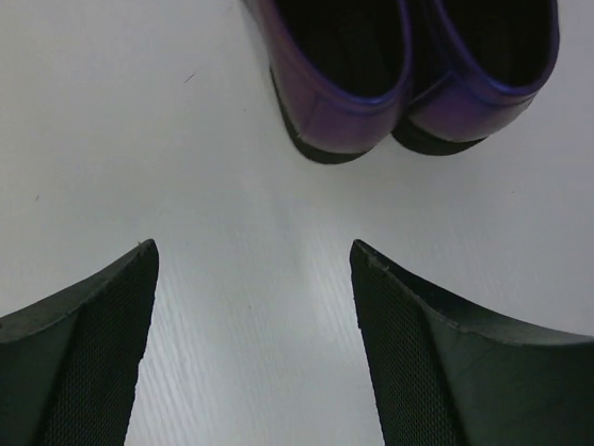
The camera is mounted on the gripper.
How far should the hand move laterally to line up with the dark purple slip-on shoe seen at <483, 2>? Estimate: 12.8 cm right.
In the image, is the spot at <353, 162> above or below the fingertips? In the image, the spot at <353, 162> is above the fingertips.
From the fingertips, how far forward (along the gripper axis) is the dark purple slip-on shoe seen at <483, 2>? About 14.5 cm along the axis.
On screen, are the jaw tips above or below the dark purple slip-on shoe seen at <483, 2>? The jaw tips appear below the dark purple slip-on shoe seen at <483, 2> in the camera image.
